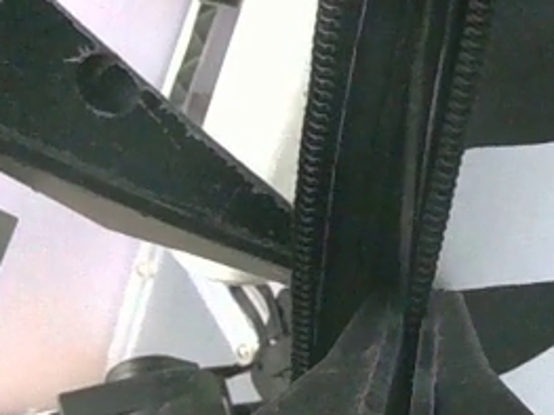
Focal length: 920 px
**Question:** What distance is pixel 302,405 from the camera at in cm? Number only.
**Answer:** 9.4

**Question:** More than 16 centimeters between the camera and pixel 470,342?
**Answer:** No

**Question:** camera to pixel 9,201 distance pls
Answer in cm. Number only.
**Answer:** 66.8

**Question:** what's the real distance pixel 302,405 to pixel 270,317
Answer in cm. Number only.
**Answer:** 43.6

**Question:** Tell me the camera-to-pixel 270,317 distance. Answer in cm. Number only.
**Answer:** 52.8

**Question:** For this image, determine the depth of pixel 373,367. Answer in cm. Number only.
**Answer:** 10.4

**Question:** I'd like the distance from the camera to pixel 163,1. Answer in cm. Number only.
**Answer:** 62.4

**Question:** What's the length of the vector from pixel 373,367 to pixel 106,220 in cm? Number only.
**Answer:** 6.1

